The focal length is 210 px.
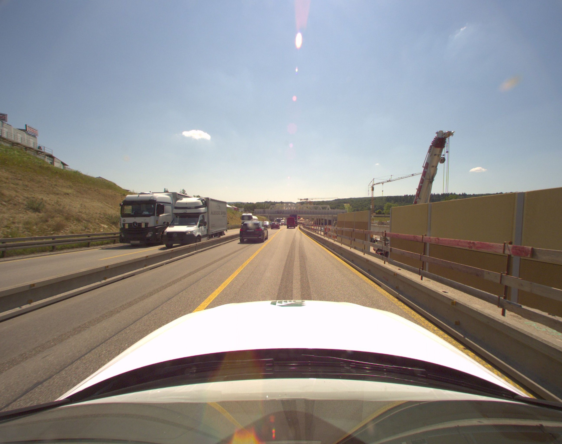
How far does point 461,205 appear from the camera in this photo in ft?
34.9

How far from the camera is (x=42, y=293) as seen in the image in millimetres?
3966

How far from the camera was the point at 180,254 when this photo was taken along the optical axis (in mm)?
9018

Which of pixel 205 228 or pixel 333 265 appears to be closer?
pixel 333 265

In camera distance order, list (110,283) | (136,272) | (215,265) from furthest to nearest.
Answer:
(215,265) → (136,272) → (110,283)

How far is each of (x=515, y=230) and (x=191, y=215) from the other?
16.5 m

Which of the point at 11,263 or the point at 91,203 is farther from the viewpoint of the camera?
the point at 91,203

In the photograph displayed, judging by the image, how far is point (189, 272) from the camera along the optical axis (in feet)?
21.5

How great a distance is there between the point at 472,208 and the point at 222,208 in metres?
16.5

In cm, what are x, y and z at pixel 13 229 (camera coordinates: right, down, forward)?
(-1713, 56, 1330)

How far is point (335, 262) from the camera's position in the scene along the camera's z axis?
7.77 metres

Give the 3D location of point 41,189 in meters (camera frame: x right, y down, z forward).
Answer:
(-22.46, -2.87, 19.36)

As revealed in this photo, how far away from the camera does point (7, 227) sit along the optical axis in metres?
13.3

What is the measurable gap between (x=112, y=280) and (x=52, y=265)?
16.6ft

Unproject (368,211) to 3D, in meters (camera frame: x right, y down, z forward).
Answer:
(9.20, -0.96, 23.27)

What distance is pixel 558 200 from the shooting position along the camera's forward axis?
682cm

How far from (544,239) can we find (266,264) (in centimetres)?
958

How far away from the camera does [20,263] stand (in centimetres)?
855

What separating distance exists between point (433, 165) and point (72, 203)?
3546 cm

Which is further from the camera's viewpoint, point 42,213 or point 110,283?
point 42,213

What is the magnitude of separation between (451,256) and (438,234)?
1.48m

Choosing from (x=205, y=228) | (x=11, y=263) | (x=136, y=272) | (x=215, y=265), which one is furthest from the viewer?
(x=205, y=228)

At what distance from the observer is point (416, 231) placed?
14425 millimetres
